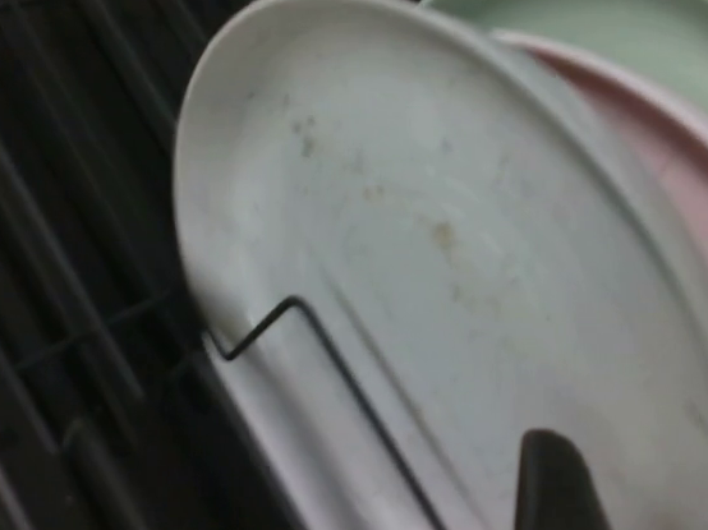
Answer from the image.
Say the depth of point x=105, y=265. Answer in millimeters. 284
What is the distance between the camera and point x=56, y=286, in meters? 0.275
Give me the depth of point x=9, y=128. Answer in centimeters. 28.8
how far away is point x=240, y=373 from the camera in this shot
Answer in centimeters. 27.3
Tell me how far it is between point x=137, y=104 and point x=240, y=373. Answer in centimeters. 11.9
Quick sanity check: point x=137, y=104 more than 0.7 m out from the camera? no
